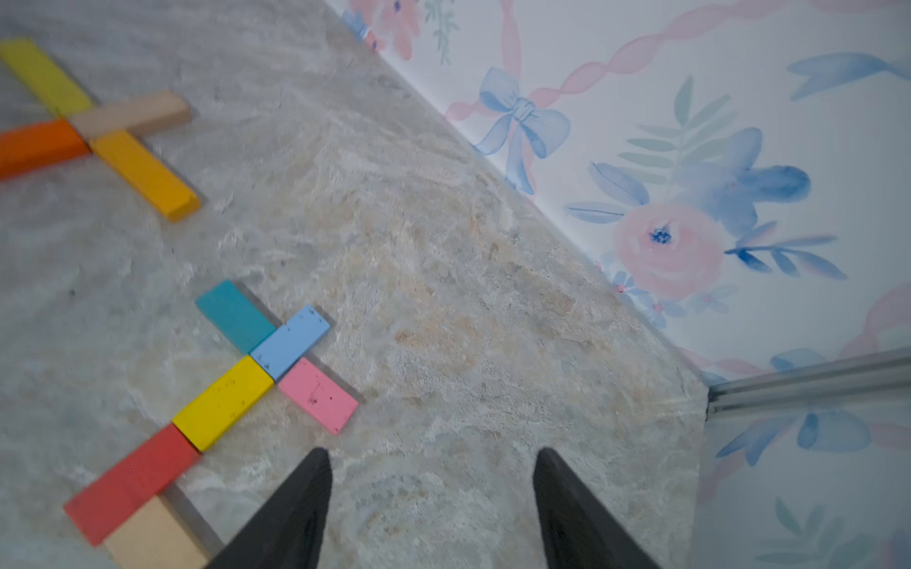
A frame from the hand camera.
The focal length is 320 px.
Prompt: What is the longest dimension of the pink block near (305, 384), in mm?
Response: At its longest, the pink block near (305, 384) measures roughly 60 mm.

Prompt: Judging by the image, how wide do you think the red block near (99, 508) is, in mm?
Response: The breadth of the red block near (99, 508) is about 29 mm.

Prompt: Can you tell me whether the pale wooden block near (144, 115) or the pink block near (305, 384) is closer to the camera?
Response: Between the pink block near (305, 384) and the pale wooden block near (144, 115), the nearer to the camera turns out to be the pink block.

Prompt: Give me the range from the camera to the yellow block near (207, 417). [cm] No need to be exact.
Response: The yellow block near (207, 417) lies at roughly 23 cm from the camera.

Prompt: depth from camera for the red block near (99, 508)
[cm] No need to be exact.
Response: The depth of the red block near (99, 508) is 19 cm.

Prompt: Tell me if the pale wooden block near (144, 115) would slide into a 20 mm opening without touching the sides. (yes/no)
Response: no

